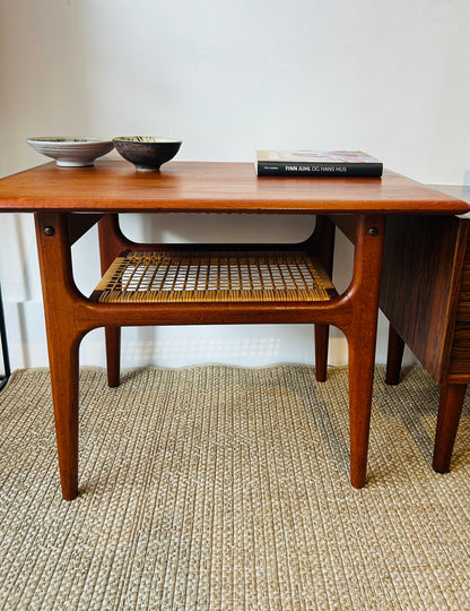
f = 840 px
width of the table leg at x=60, y=340 (m)? Just the number.
0.06
Measure the woven cane shelf at x=214, y=278 for me, longest side. [m] Just the number.
0.44
What is the length of the bowl rim at x=68, y=140 at its widest or tallest, whichever is longer (m)? Just the number.
0.17
Work out how far the hardcover book is from the camera's viewpoint. [m] Just the number.
1.56
